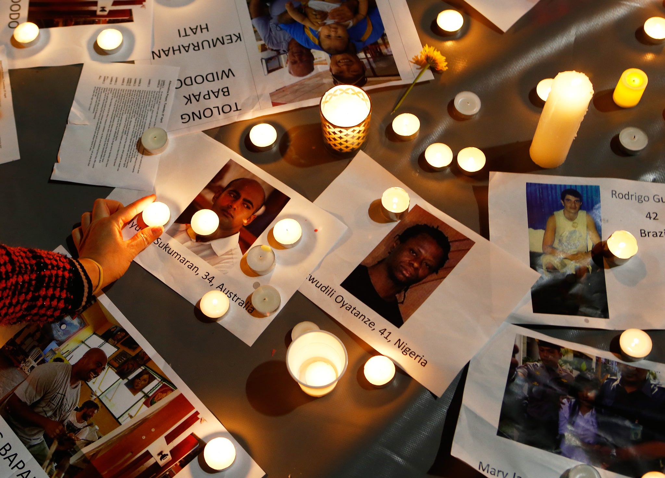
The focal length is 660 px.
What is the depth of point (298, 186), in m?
0.92
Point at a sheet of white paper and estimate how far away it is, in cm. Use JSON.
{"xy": [425, 300], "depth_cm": 85.5}
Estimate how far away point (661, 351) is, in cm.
82.8
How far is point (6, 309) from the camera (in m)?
0.79
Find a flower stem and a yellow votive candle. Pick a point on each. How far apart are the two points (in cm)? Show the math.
Flower stem: pixel (410, 87), depth ≈ 96.3 cm
Yellow votive candle: pixel (560, 118), depth ≈ 84.3 cm
Gap across the image ≈ 18.9 cm
Depth gap = 96.3 − 84.3 = 12.0 cm
Distance = √(gap across the image² + depth gap²) = √(18.9² + 12.0²) = 22.4 cm
